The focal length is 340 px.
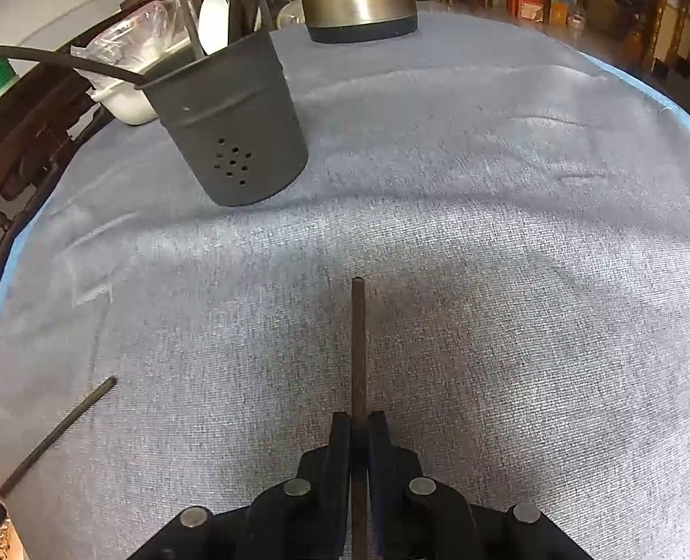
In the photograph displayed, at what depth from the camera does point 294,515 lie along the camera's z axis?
0.203 feet

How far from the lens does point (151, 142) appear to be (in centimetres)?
29.7

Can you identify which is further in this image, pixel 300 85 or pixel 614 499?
pixel 300 85

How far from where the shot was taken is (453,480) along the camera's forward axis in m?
0.098

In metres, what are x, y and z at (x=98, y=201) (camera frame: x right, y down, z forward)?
(-0.240, -0.088, 0.259)

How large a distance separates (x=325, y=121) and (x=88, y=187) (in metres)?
0.280

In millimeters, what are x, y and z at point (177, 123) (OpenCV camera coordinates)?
(-94, -93, 159)

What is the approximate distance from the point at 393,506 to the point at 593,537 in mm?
95

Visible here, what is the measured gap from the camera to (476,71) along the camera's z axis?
10.13 inches

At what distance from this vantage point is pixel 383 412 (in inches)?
4.37

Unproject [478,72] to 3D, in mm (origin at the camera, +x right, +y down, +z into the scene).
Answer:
(121, -203, 255)

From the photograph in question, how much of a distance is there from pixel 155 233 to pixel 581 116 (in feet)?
1.108

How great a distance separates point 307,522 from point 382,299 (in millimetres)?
96

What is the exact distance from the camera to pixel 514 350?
12.0 cm

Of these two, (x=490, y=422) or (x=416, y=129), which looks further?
(x=416, y=129)

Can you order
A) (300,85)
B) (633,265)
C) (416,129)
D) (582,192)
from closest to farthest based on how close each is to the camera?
(633,265) → (582,192) → (416,129) → (300,85)

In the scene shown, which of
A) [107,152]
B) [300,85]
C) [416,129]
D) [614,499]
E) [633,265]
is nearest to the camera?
[614,499]

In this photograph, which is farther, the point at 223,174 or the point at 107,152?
the point at 107,152

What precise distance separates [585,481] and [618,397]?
3.9cm

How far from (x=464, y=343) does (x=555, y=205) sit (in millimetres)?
101

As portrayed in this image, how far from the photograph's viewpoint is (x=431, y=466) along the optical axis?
0.337ft

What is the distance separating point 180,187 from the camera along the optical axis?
0.225 meters

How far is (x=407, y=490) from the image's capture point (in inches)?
2.65
